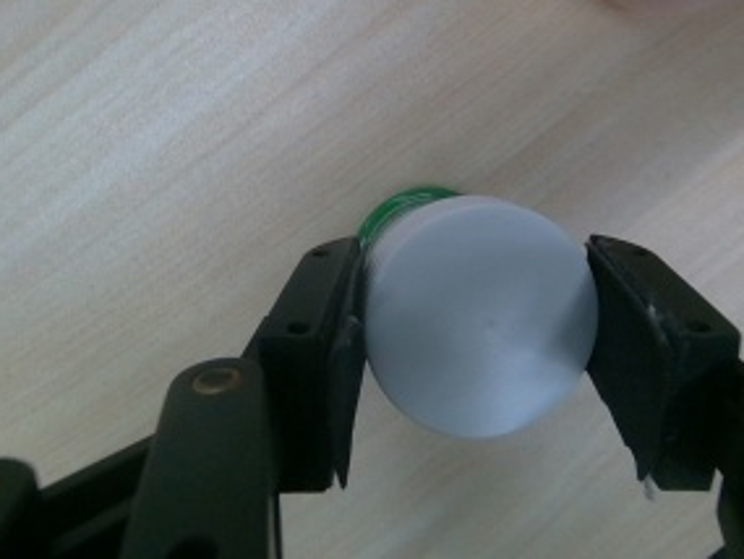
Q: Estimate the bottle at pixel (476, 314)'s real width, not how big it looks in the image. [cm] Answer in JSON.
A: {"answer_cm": 3.9}
